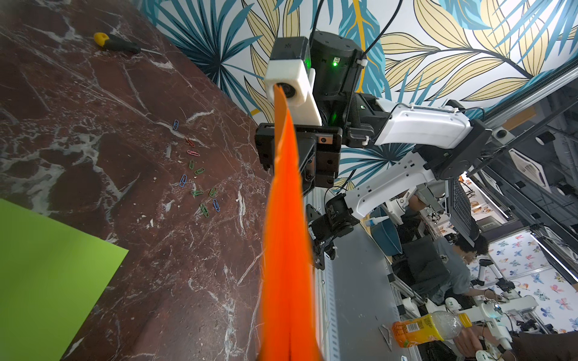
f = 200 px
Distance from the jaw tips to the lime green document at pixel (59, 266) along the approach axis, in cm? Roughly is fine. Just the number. 9
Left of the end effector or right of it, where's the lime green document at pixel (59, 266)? left
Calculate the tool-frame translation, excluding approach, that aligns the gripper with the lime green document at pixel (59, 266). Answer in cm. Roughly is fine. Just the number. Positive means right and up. (-25, -9)
